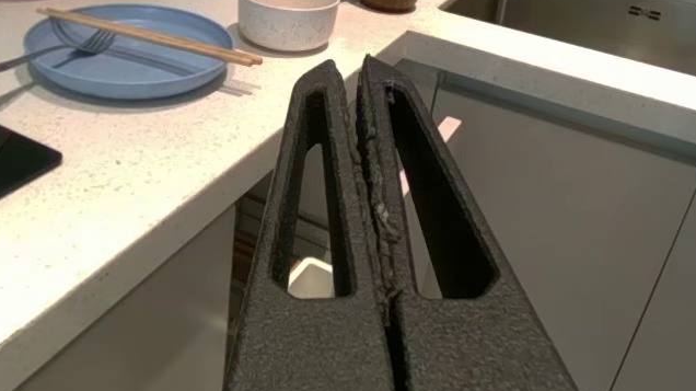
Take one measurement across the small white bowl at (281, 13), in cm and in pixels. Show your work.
Real size ~ 10.5 cm
Opposite edges: (239, 13), (336, 13)
Size in pixels = 336 - 239 = 97 px
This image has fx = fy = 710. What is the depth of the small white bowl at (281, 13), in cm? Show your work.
Distance from the camera = focal length * real size / size in pixels = 710 * 10.5 / 97 = 76.9 cm
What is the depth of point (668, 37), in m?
1.203
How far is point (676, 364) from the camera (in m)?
0.895
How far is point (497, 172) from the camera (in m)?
0.917
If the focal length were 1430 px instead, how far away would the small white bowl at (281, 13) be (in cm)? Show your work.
Distance from the camera = focal length * real size / size in pixels = 1430 * 10.5 / 97 = 154.8 cm
